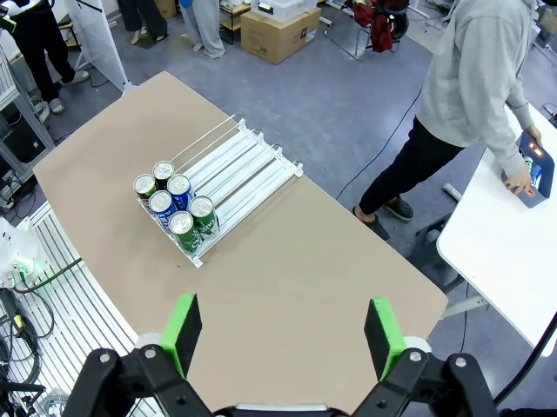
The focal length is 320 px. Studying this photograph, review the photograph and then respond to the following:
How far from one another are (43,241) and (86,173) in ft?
1.011

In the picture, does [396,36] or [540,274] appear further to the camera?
[396,36]

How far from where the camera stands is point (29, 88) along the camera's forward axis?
2.057 meters

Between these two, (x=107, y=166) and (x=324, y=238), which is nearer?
(x=324, y=238)

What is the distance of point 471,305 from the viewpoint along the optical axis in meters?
0.950

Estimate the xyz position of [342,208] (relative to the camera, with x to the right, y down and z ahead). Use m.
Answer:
(0.171, -0.020, 0.813)

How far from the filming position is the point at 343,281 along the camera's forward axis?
73.0 cm

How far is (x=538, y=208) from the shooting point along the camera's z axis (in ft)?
2.873

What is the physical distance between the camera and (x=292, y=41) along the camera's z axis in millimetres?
2227

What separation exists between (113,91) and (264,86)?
3.900ft

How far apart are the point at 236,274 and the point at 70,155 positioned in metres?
0.670

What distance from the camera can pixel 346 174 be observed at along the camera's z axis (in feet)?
6.318

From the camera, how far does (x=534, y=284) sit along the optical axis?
2.423ft

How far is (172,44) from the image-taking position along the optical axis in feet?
7.777

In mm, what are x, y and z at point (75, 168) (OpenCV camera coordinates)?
(-623, -147, 819)

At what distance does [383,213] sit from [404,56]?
1778 millimetres

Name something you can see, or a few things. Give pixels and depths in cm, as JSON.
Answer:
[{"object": "bin", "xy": [537, 168], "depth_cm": 87.6}]

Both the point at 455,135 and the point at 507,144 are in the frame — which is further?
the point at 455,135
